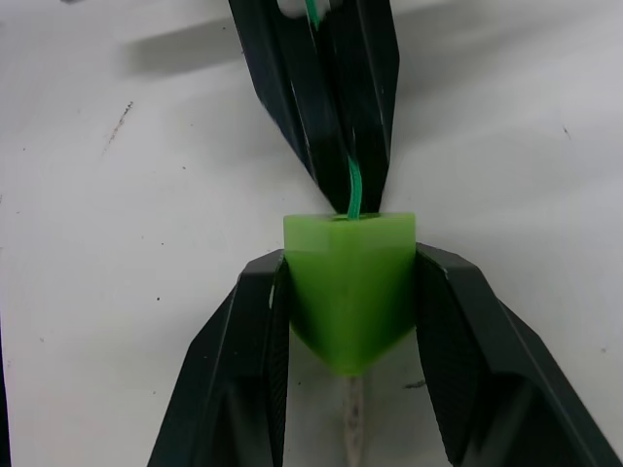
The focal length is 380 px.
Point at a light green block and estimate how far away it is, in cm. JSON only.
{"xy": [351, 267], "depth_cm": 7.4}
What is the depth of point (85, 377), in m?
0.096
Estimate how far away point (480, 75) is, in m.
0.109
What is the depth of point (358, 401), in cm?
8.9
